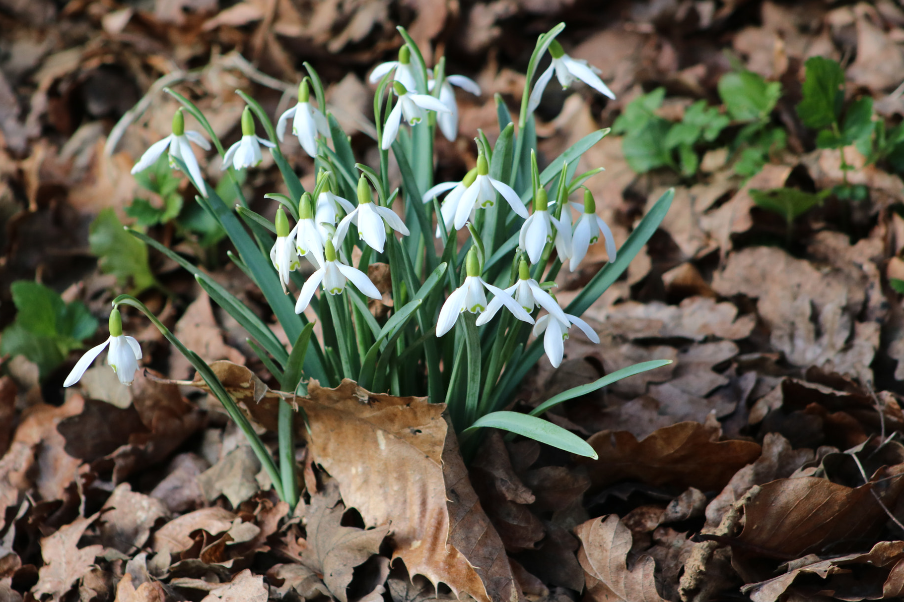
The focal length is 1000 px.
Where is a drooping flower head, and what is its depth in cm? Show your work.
Pixel: (566, 75)
Edges: (537, 80), (599, 71)
Apparent size = sqrt((599 - 537)^2 + (80 - 71)^2) = 63 px
Real size: about 2.5 cm
Depth = focal length * real size / apparent size = 1000 * 2.5 / 63 = 39.7 cm
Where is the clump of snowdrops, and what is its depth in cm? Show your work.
Pixel: (419, 244)
Edges: (114, 301), (655, 227)
Apparent size = sqrt((655 - 114)^2 + (301 - 227)^2) = 546 px
Real size: about 21.6 cm
Depth = focal length * real size / apparent size = 1000 * 21.6 / 546 = 39.6 cm
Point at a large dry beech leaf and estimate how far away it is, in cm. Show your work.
Pixel: (669, 458)
Edges: (590, 462), (759, 454)
Apparent size = sqrt((759 - 590)^2 + (462 - 454)^2) = 169 px
Real size: about 7.1 cm
Depth = focal length * real size / apparent size = 1000 * 7.1 / 169 = 42.0 cm
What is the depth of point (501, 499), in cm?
41.2
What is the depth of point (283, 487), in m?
0.438
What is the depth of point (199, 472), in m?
0.468
